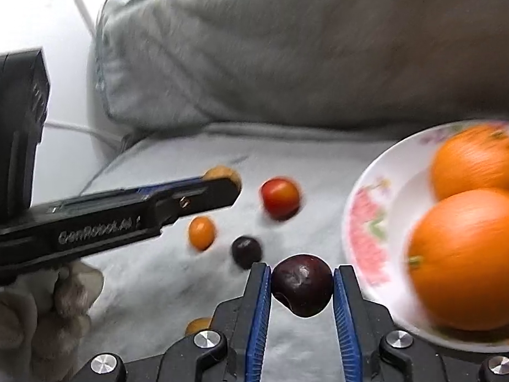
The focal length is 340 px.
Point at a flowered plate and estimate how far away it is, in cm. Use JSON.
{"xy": [392, 195], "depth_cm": 23.0}
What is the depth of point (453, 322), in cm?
12.4
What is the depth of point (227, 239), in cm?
27.4
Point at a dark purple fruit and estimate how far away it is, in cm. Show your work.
Position in the image: (303, 277)
Opposite edges: (280, 262), (326, 303)
Apparent size = √((326 - 280)² + (303 - 262)²) = 62 px
True size ≈ 2.3 cm
Depth = focal length · true size / apparent size = 340 · 2.3 / 62 = 12.6 cm
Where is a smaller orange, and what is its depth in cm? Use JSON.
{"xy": [202, 230], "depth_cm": 27.2}
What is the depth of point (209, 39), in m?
0.313
